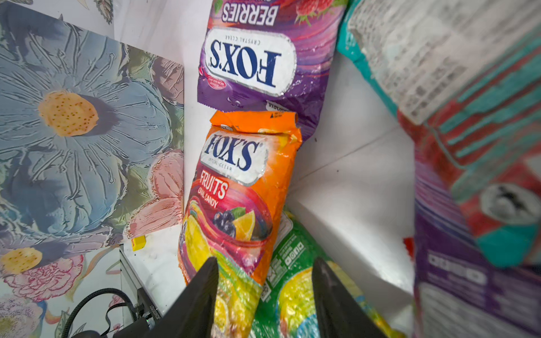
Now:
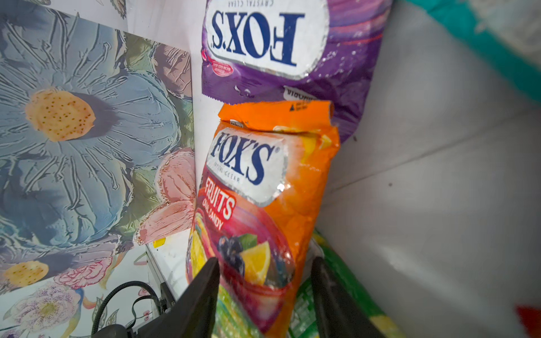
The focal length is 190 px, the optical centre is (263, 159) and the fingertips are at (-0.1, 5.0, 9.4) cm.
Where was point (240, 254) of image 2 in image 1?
[232, 222]
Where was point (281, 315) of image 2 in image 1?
[262, 260]
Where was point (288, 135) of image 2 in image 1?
[268, 135]
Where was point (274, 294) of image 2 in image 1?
[257, 245]
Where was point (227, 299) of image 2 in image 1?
[221, 258]
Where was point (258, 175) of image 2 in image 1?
[247, 164]
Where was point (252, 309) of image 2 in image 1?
[241, 260]
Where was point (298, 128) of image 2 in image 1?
[276, 130]
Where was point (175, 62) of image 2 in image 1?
[170, 73]
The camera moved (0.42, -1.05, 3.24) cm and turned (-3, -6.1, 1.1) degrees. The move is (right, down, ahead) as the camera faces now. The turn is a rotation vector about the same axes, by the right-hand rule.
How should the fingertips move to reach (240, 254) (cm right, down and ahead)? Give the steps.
In image 1: (232, 222)
Lens distortion: small
Without the rotation = (232, 222) rotated by (3, 6.1, -1.1) degrees = (254, 211)
Disparity in y = 211 - 254 = -43 px
Pixels from centre = 211 - 159 = 52 px
Depth = (focal length × move down - pixels from centre × move ahead) / disparity = (190 × (-1.05) - 52 × 3.24) / (-43) = (-199.5 - 168.48) / (-43) = -367.98 / (-43) = 8.6 cm
Right of the camera ≈ -1.0 cm
Down from the camera ≈ 4.0 cm
From the fingertips = (right, down, depth) - fingertips = (-1.0, 4.0, 8.6) - (-0.1, 5.0, 9.4) = (-0.9, -1.0, -0.8) cm
Between the fingers? maybe
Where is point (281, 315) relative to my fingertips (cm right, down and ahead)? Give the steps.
In image 1: (262, 260)
Lens distortion: small
Without the rotation = (262, 260) rotated by (3, 6.1, -1.1) degrees = (284, 248)
Disparity in y = 248 - 315 = -67 px
Pixels from centre = 248 - 159 = 89 px
Depth = (focal length × move down - pixels from centre × move ahead) / disparity = (190 × (-1.05) - 89 × 3.24) / (-67) = (-199.5 - 288.36) / (-67) = -487.86 / (-67) = 7.3 cm
Right of the camera ≈ 0.7 cm
Down from the camera ≈ 5.6 cm
From the fingertips = (right, down, depth) - fingertips = (0.7, 5.6, 7.3) - (-0.1, 5.0, 9.4) = (0.8, 0.6, -2.1) cm
Between the fingers? yes
